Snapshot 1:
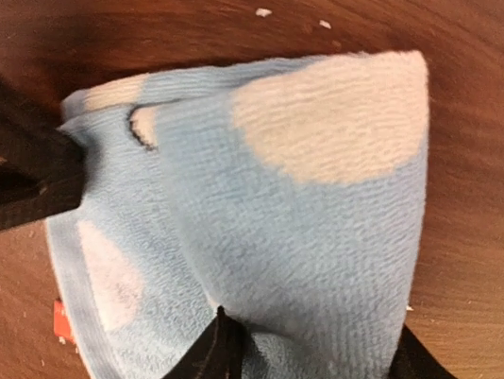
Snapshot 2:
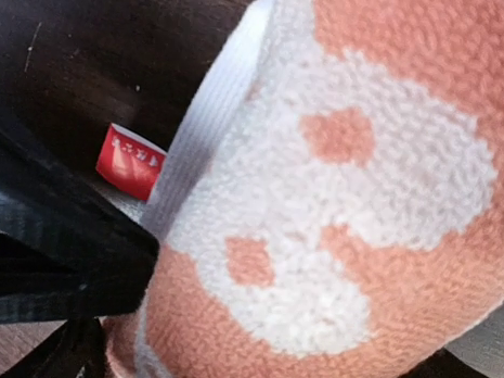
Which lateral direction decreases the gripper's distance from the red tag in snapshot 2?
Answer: left
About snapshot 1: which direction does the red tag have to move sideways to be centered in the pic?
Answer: right
